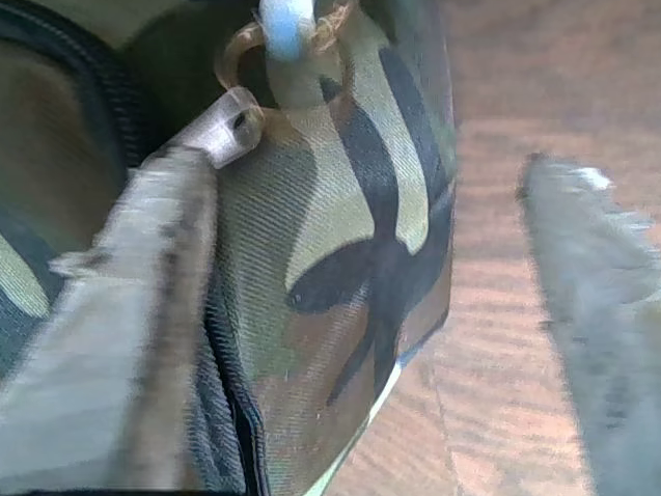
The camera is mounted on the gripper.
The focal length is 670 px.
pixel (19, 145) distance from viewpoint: 14.7 centimetres
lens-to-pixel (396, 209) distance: 22.5 centimetres
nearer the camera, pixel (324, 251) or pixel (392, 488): pixel (324, 251)
